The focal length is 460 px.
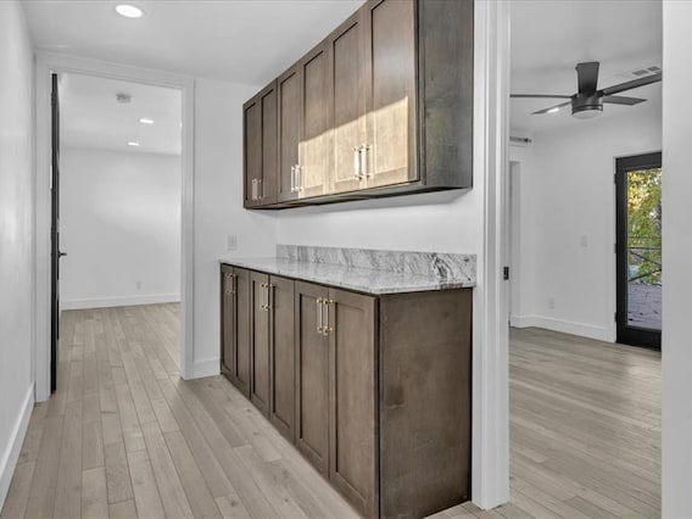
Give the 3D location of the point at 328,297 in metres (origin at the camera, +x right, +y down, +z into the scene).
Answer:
(-0.08, 0.17, 2.03)

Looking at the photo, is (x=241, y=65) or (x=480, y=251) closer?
(x=480, y=251)

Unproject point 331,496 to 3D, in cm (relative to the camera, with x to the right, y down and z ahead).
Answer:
(-6, 102, 198)

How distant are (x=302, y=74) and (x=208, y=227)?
149 centimetres

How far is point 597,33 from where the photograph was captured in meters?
3.07

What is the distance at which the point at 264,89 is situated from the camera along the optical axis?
3.36 metres

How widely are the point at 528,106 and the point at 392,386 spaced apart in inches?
151

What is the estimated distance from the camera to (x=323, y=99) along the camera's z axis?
2.57 m

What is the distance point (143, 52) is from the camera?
3114mm

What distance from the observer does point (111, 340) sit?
4.81 m

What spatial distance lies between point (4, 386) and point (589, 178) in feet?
18.4

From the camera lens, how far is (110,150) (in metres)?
6.97

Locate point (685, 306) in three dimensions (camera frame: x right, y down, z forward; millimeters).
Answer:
(685, 95, 957)

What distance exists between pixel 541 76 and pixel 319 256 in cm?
239

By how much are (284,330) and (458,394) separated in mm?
990

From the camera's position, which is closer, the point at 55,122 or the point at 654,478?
the point at 654,478

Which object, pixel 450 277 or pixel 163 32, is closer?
pixel 450 277

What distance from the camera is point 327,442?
2.06 meters

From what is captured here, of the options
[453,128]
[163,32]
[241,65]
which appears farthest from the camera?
[241,65]

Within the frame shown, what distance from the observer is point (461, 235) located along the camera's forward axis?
2082mm

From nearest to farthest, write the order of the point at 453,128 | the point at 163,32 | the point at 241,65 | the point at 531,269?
the point at 453,128
the point at 163,32
the point at 241,65
the point at 531,269

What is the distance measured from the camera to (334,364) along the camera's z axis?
6.56 feet

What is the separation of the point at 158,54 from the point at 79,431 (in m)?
2.47
